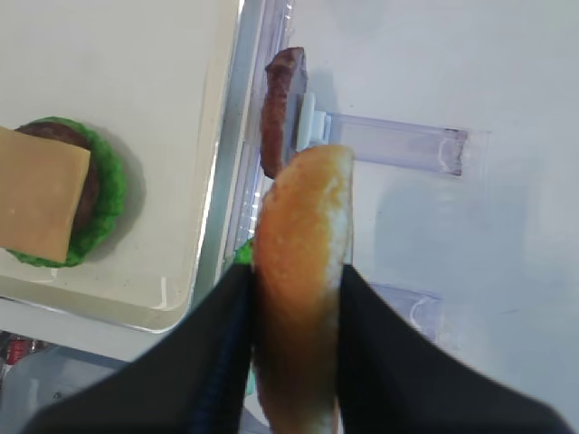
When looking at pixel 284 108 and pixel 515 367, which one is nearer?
pixel 284 108

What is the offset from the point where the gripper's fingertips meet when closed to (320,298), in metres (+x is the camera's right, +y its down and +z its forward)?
(0.007, -0.003, -0.021)

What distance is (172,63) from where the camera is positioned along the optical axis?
1.195ft

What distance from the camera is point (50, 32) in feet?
1.24

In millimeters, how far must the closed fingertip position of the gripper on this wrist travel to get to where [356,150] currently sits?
238

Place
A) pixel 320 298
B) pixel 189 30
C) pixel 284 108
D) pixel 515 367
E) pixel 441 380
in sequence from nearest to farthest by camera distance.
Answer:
pixel 441 380, pixel 320 298, pixel 284 108, pixel 515 367, pixel 189 30

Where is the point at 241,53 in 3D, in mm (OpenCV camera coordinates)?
(-41, -119, 354)

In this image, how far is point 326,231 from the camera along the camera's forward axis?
0.341 feet

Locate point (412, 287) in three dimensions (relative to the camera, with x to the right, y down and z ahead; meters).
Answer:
(0.093, 0.064, 0.339)

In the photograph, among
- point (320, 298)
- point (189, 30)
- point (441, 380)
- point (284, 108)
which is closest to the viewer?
point (441, 380)

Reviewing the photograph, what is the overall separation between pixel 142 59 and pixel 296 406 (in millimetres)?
335

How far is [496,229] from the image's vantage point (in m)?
0.33

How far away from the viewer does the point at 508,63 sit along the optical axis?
1.087 feet

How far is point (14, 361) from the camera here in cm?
38.6

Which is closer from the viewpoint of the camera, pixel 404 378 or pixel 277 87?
pixel 404 378

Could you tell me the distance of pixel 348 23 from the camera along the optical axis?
13.67 inches

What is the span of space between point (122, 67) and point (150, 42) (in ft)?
0.10

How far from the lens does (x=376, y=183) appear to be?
34.3cm

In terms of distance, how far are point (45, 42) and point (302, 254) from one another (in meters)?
0.38

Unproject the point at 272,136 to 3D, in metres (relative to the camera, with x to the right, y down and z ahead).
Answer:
(-0.011, -0.039, 0.261)

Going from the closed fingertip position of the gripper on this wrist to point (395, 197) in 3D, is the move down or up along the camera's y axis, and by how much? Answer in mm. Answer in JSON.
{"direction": "up", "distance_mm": 29}

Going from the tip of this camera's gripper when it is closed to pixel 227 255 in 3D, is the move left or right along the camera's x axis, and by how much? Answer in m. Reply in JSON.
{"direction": "left", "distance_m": 0.051}

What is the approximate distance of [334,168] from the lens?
115 mm

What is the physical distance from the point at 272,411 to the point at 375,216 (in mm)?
245

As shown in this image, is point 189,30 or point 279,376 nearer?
point 279,376

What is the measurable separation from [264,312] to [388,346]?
39 mm

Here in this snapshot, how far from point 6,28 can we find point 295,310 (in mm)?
414
